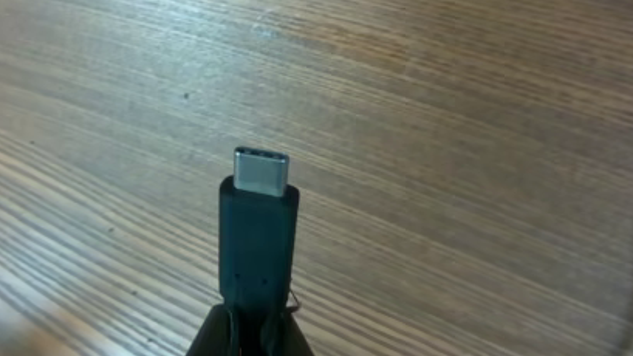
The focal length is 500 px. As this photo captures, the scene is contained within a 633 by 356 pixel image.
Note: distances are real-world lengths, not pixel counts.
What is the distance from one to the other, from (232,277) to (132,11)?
0.888ft

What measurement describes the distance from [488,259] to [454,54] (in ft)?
0.340

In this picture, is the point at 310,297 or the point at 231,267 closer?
the point at 231,267

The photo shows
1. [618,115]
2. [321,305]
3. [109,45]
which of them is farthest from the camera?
[109,45]

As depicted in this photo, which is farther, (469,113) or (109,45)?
(109,45)

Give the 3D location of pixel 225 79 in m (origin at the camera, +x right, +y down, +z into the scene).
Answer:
(-0.055, -0.058, 0.292)

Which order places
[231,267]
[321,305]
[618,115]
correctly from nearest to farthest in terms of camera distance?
[231,267] → [618,115] → [321,305]

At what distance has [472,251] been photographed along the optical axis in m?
0.265

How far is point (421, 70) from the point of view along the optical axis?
0.267 meters

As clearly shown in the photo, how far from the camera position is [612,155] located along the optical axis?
250 millimetres

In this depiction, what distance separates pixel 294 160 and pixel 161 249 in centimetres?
10.2

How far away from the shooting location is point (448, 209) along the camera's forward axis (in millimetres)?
267

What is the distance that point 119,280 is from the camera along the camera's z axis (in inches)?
12.33

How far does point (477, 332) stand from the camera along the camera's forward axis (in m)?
0.266

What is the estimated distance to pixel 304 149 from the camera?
0.282 m

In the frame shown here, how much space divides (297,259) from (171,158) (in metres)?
0.098

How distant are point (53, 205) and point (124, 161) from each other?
2.55 inches

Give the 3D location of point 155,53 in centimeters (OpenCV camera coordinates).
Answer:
(-10.1, -7.8, 30.2)

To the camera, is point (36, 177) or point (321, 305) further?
point (36, 177)

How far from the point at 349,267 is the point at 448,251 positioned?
5.1cm

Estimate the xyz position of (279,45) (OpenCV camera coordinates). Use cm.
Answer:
(-2.2, -7.6, 28.4)

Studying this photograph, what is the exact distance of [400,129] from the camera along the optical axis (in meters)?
0.271

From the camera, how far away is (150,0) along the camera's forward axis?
30.2 cm
